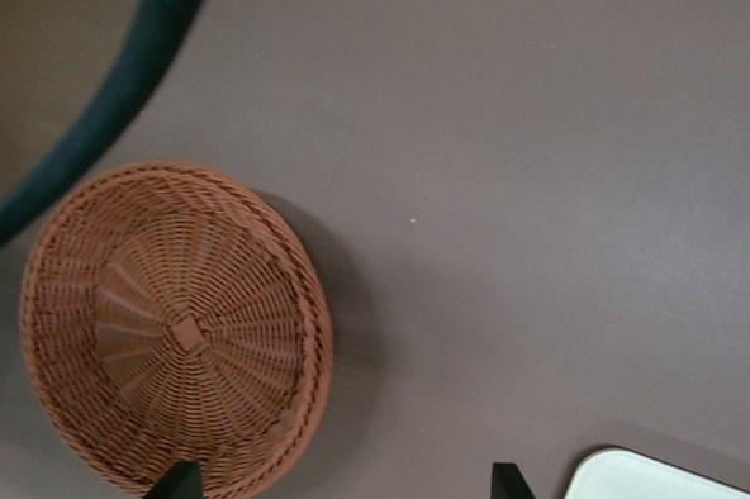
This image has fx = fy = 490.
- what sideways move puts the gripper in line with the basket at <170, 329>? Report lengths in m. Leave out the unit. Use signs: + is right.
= -0.183
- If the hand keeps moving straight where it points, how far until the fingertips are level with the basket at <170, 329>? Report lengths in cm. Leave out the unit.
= 28.4
